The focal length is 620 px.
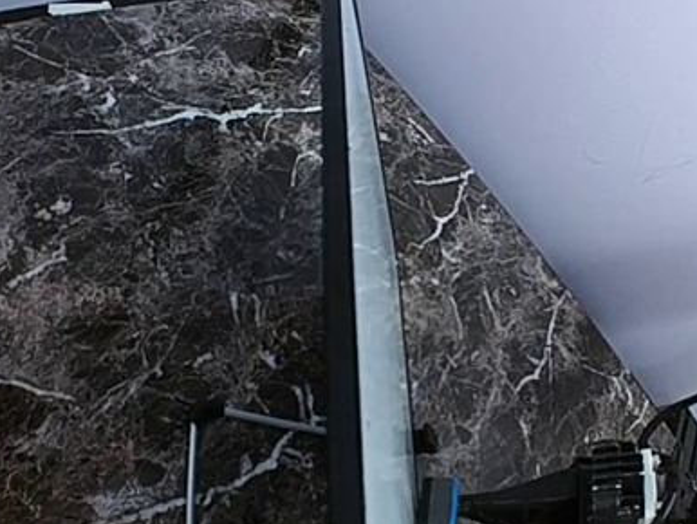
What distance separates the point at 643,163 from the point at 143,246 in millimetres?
552

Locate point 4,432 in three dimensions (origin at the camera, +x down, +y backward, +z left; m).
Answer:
(0.086, -0.270, 0.172)

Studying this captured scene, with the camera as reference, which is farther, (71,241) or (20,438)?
(71,241)

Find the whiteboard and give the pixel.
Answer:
(367,349)

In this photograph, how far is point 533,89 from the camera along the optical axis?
2.277 ft

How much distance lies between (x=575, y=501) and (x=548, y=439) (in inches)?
8.16

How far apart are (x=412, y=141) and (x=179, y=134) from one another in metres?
0.28

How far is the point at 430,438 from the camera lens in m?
0.42

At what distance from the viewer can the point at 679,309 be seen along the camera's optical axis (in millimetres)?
687

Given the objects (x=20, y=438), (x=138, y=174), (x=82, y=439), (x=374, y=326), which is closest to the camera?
(x=374, y=326)

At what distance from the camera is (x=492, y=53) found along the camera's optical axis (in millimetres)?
703

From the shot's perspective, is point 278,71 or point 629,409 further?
point 629,409

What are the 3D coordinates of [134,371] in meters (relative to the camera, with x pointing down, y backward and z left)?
(0.062, -0.333, 0.121)

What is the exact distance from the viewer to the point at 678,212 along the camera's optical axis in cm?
64.9

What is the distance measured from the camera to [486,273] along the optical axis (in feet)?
1.94

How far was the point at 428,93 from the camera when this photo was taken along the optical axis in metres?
0.77

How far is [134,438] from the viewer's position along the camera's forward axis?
31.2cm

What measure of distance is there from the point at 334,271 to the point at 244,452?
0.26 metres
